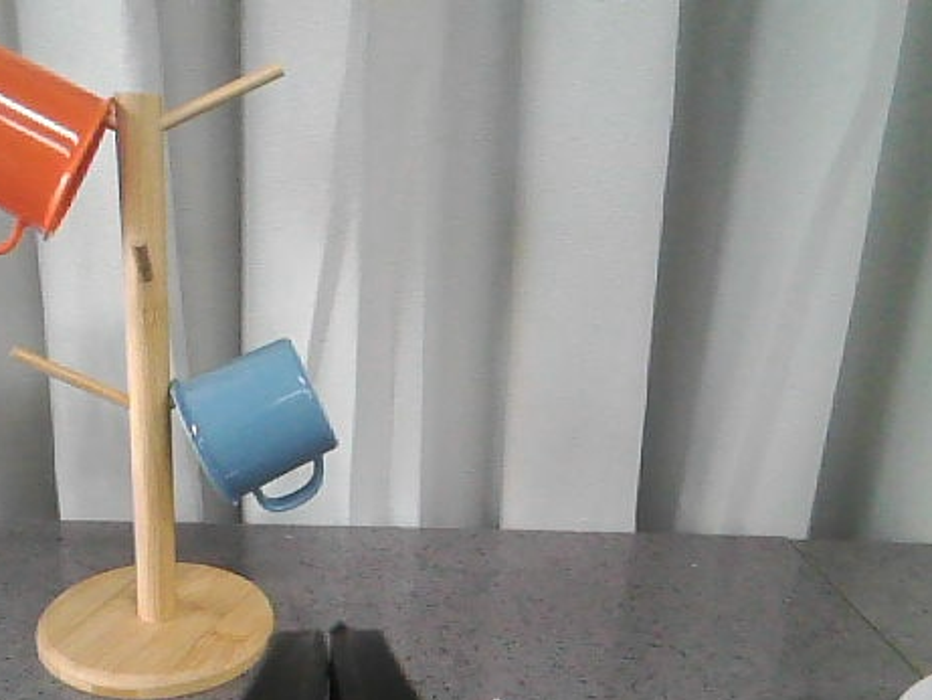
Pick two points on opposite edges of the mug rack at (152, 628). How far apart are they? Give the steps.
Real span ≈ 29.2 cm
Edge pixels: (140, 697), (149, 94)
Span in the image = √((149 - 140)² + (697 - 94)²) = 603 px
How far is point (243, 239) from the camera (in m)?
0.65
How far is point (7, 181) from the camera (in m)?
0.45
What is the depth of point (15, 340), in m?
0.70
